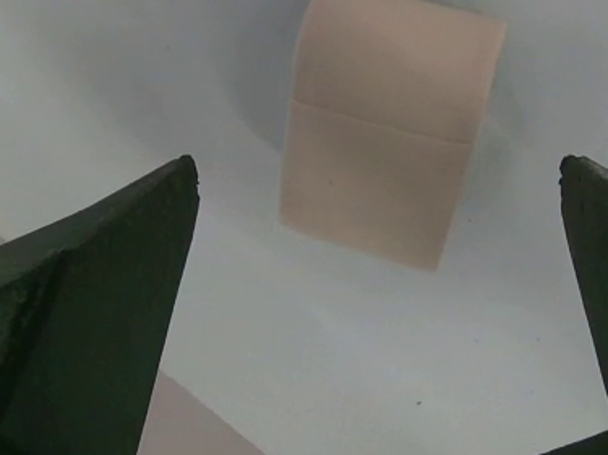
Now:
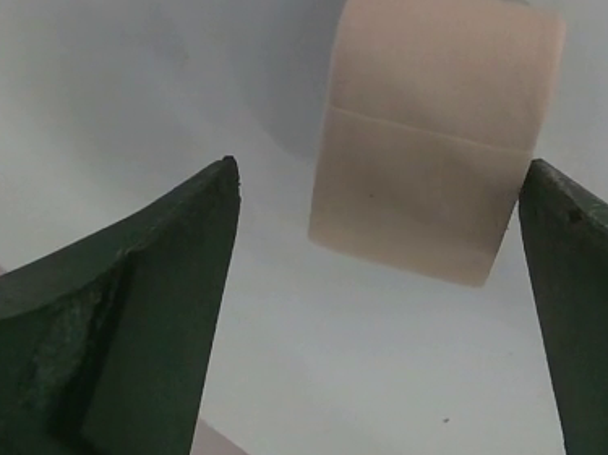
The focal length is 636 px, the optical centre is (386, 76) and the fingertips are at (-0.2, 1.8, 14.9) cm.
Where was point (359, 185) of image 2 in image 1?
[321, 173]
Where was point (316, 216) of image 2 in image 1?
[284, 200]
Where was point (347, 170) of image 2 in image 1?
[311, 159]
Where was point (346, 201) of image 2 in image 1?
[310, 188]
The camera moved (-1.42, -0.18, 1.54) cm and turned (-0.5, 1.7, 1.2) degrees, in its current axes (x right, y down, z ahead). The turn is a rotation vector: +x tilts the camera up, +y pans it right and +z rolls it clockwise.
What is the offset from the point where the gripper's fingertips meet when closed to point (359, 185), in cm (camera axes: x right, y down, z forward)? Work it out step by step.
Match in image 1: (321, 173)
Lens distortion: small
Without the rotation = (321, 173) rotated by (0.5, -1.7, -1.2) degrees = (304, 169)
Shift in x = 304 - 359 = -55 px
Pixels from centre = 304 - 386 = -82 px
Depth = (focal length * move right - pixels from centre * move ahead) / shift = (636 * (-1.42) - (-82) * 1.54) / (-55) = (-903.12 - (-126.28)) / (-55) = -776.84 / (-55) = 14.1 cm
Right of the camera = (x - centre x) * depth / focal length = (359 - 386) * 14.1 / 636 = -0.6 cm
Down from the camera = (y - centre y) * depth / focal length = (185 - 76) * 14.1 / 636 = 2.4 cm
Offset = (right, down, depth) - fingertips = (-0.6, 2.4, 14.1) - (-0.2, 1.8, 14.9) = (-0.4, 0.6, -0.8) cm
Between the fingers? yes
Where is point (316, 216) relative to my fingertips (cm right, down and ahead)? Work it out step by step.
Match in image 1: (284, 200)
Lens distortion: small
Without the rotation = (284, 200) rotated by (0.5, -1.7, -1.2) degrees = (267, 197)
Shift in x = 267 - 316 = -49 px
Pixels from centre = 267 - 386 = -119 px
Depth = (focal length * move right - pixels from centre * move ahead) / shift = (636 * (-1.42) - (-119) * 1.54) / (-49) = (-903.12 - (-183.26)) / (-49) = -719.86 / (-49) = 14.7 cm
Right of the camera = (x - centre x) * depth / focal length = (316 - 386) * 14.7 / 636 = -1.6 cm
Down from the camera = (y - centre y) * depth / focal length = (216 - 76) * 14.7 / 636 = 3.2 cm
Offset = (right, down, depth) - fingertips = (-1.6, 3.2, 14.7) - (-0.2, 1.8, 14.9) = (-1.4, 1.4, -0.2) cm
Between the fingers? yes
